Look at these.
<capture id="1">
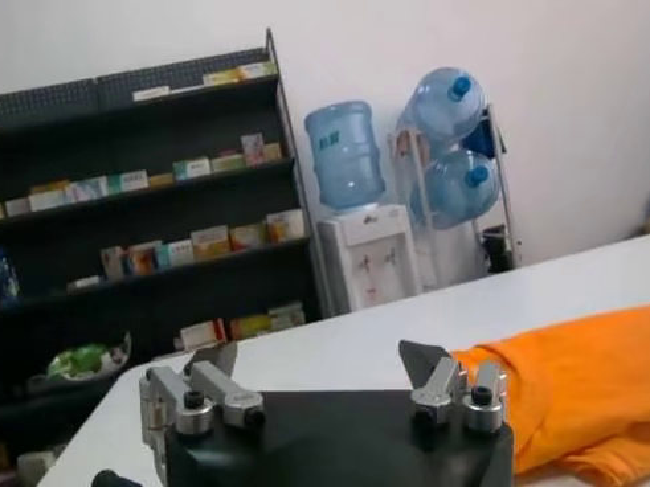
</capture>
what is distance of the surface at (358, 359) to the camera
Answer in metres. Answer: 0.50
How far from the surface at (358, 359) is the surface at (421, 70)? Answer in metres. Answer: 1.81
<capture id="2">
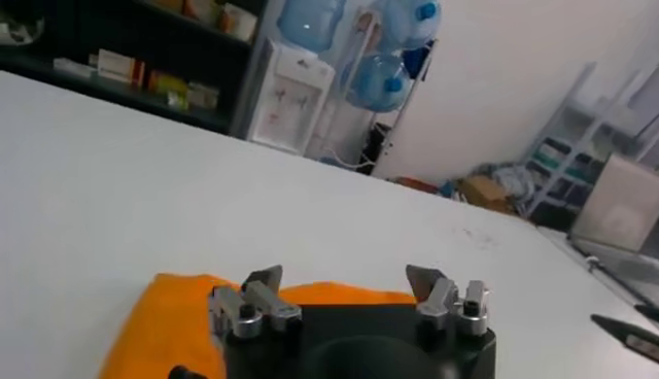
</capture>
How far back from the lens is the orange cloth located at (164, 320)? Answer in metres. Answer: 0.26
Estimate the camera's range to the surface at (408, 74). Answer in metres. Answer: 1.62
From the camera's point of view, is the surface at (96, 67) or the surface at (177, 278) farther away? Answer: surface at (96, 67)
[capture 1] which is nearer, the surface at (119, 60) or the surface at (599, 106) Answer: surface at (119, 60)
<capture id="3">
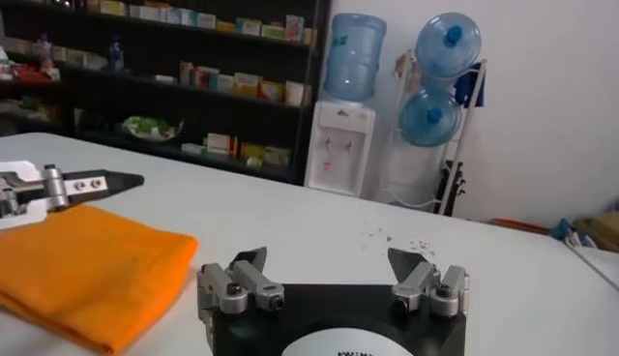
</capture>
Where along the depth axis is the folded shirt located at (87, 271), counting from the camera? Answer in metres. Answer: 0.34
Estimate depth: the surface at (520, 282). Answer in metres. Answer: 0.46
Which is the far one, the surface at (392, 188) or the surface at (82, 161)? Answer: surface at (392, 188)
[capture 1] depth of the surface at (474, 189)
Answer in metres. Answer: 1.63
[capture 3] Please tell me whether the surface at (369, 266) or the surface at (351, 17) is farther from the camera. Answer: surface at (351, 17)
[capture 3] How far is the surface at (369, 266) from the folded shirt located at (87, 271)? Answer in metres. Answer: 0.34
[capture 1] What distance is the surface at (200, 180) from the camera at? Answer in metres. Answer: 1.65
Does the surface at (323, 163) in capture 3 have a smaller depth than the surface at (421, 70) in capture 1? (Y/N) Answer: Y
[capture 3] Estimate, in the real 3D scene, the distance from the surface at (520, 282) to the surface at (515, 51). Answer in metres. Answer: 1.63
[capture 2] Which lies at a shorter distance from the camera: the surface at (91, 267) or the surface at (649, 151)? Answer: surface at (91, 267)
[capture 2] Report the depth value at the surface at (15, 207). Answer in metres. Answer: 0.30
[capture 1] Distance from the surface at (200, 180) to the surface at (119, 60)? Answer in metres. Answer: 0.64
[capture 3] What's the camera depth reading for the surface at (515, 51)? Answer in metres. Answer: 1.65
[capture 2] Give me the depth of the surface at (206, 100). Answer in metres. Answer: 1.66
